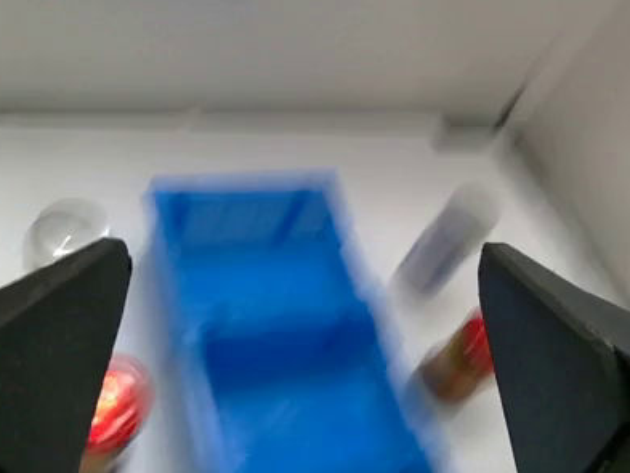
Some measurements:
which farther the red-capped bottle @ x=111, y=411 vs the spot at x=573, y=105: spot at x=573, y=105
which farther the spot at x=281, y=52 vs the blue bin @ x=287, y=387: spot at x=281, y=52
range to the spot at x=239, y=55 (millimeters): 784
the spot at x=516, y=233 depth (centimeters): 99.1
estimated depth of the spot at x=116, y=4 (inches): 26.1
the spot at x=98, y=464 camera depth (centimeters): 48.3
